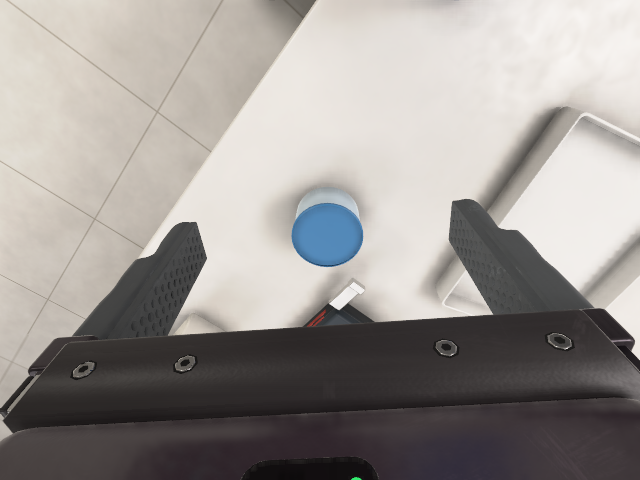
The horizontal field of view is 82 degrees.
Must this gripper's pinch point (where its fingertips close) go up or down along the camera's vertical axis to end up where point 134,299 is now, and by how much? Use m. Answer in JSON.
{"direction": "down", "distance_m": 0.023}

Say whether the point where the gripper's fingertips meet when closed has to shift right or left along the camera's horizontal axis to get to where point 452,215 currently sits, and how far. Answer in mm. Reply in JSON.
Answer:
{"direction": "right", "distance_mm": 54}

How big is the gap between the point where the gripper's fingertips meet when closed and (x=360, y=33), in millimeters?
401

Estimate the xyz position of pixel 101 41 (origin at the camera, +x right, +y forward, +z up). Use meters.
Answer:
(-0.769, 1.286, 0.699)

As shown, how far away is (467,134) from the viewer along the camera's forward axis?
525mm

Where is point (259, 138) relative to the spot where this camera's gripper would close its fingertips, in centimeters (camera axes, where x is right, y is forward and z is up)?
(-9.0, 37.0, 14.4)

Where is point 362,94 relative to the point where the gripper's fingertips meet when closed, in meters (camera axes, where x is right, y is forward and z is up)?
(0.057, 0.338, 0.196)

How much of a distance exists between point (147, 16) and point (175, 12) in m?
0.099

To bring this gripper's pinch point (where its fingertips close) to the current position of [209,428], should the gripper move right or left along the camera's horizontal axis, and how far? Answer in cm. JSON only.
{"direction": "left", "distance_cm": 1.9}

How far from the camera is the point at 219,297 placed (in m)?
0.680

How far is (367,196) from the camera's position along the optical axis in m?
0.575

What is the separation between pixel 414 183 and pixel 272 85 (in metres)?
0.253

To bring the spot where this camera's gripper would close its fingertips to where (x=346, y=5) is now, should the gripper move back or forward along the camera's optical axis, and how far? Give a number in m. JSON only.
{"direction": "forward", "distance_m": 0.288}

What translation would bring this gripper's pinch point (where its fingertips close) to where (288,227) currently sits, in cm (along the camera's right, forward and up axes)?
(-5.4, 44.1, 1.7)

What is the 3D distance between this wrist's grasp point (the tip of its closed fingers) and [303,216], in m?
0.354

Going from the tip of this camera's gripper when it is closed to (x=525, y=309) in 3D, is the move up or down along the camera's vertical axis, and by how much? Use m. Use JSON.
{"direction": "down", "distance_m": 0.023}

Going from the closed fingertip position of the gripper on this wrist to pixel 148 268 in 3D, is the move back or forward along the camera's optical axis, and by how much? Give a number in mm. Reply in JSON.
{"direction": "back", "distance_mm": 36}

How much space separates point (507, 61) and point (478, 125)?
0.084m

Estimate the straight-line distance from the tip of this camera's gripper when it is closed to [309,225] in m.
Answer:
0.359

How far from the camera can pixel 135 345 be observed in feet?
0.254
